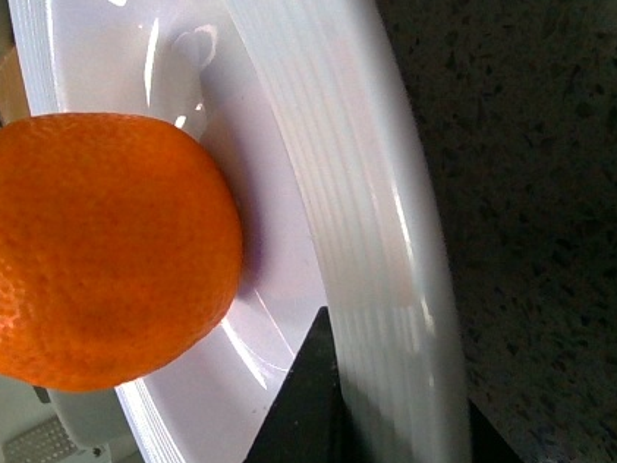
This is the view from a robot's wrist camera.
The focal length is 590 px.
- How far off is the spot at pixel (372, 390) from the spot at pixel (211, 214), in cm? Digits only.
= 8.3
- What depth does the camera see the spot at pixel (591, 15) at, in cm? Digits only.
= 7.6
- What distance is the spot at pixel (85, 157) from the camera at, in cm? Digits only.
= 13.2
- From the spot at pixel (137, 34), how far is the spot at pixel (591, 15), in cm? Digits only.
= 12.6
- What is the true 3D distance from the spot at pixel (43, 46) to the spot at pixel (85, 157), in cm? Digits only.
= 8.2
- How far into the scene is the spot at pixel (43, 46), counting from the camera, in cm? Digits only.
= 18.9
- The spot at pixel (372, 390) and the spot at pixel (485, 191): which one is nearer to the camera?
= spot at pixel (372, 390)
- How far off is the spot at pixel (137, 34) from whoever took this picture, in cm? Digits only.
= 16.3
